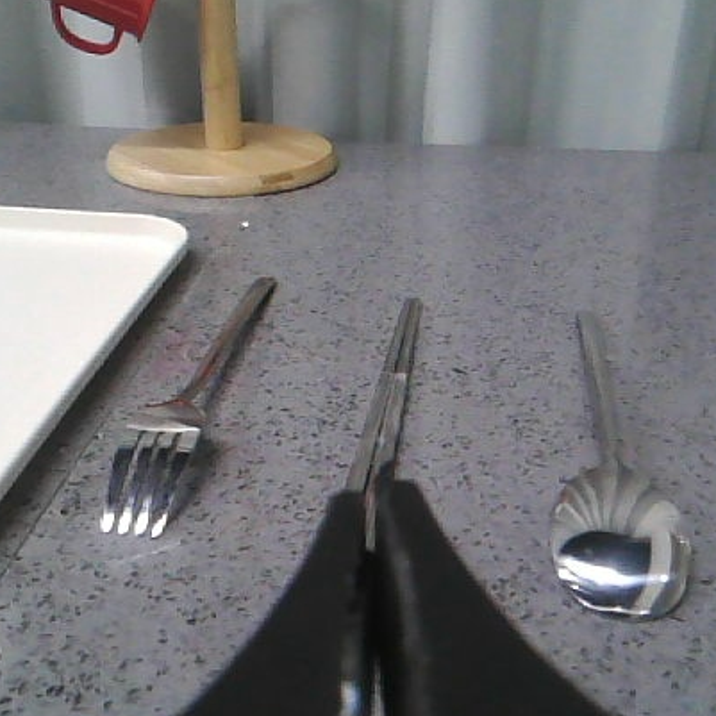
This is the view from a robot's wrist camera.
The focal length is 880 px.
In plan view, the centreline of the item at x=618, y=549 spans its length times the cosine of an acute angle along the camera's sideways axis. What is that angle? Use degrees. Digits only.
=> 78
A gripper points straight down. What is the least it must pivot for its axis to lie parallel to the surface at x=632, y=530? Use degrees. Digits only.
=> 79
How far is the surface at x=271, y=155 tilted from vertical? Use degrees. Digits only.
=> 88
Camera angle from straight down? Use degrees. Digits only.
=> 62
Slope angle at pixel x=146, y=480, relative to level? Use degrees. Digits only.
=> 28
